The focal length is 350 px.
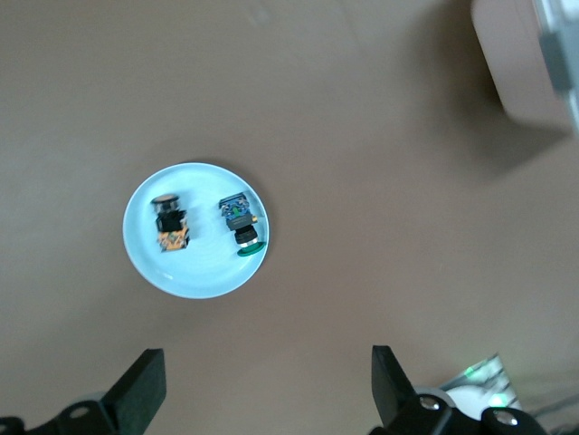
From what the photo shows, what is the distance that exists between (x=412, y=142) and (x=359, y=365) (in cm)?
35.8

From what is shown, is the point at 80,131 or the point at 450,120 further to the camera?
the point at 450,120

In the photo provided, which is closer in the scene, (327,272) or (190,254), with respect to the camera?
(190,254)

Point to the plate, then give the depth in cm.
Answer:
[204,269], 48.8 cm

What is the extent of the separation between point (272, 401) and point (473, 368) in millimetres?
348

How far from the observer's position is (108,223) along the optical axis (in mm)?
455

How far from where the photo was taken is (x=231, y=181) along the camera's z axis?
45.5cm

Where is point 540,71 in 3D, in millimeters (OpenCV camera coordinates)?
(250, -151, 350)

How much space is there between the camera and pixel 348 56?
435mm

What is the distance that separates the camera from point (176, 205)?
44.0cm

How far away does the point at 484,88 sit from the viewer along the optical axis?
0.467 meters

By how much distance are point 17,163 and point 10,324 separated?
22.5 cm

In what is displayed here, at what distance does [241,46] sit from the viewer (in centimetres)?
41.7

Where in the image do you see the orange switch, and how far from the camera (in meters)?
(169, 223), 0.437 meters

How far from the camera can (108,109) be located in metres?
0.417

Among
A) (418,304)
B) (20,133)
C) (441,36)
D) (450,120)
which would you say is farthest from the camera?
(418,304)

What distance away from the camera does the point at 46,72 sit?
39.8 cm

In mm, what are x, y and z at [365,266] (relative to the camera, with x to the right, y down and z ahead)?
(109, 67, 520)

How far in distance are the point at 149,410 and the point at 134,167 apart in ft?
1.202
